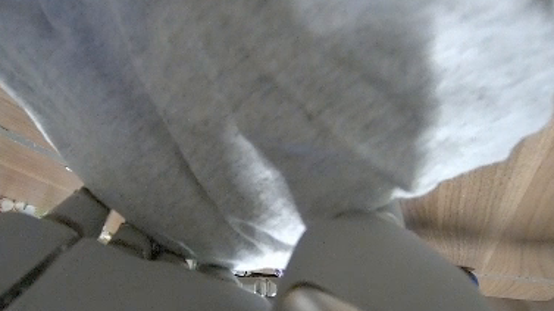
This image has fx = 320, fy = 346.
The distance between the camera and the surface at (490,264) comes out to 46.5cm.
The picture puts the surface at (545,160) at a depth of 21.5cm.
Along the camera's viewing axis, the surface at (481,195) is 26.7cm out.
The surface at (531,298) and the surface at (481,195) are 53.3cm apart.
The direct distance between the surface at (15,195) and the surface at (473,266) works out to 65.6cm.
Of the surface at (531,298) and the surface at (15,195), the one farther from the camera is the surface at (531,298).
